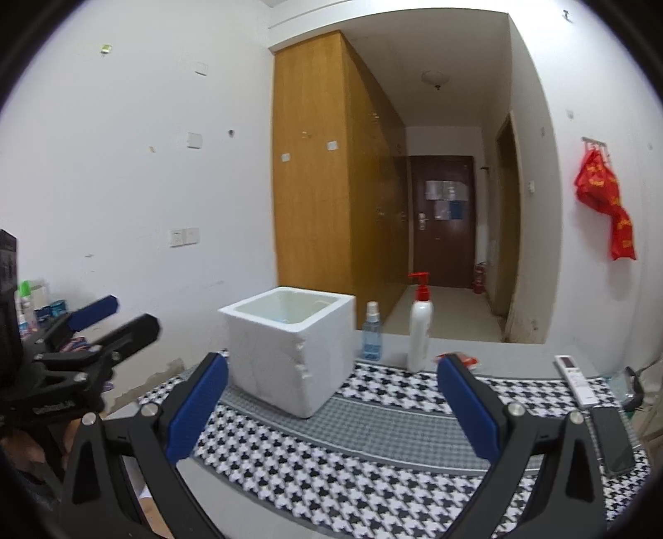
the point at (308, 227) further than 1 meter from cam
Answer yes or no.
=> Yes
Is the point at (512, 289) less than 5 meters away from where the picture was taken? Answer yes or no.
=> Yes
i need the depth for the point at (357, 177)
Report lengths in m. Just the number.
=> 1.59
